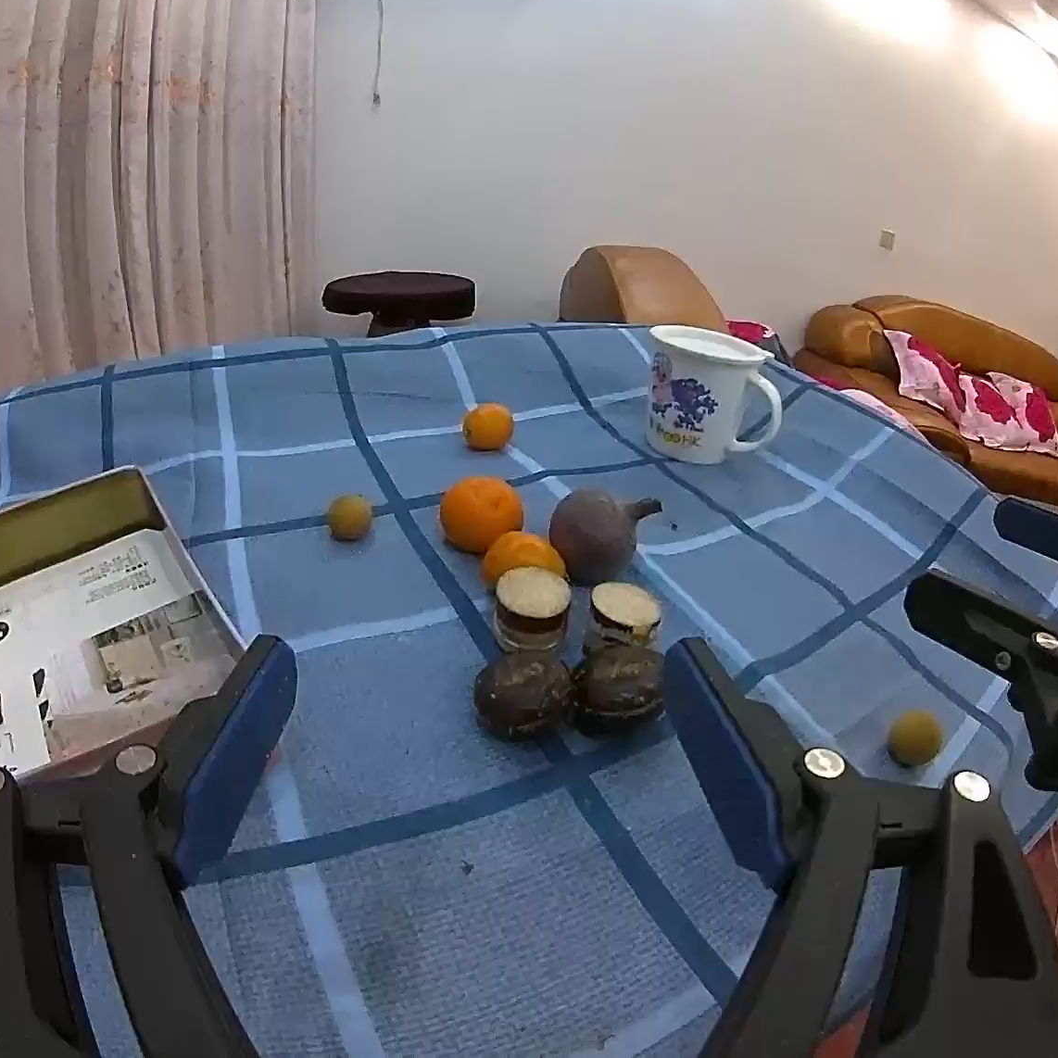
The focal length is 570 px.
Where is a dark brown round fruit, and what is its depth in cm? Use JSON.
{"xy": [523, 687], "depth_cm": 20.8}
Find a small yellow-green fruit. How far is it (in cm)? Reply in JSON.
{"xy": [914, 737], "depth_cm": 17.8}
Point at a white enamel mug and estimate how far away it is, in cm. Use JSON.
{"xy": [703, 373], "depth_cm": 40.5}
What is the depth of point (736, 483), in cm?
41.6
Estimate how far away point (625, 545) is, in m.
0.283
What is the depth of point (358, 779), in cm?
19.1
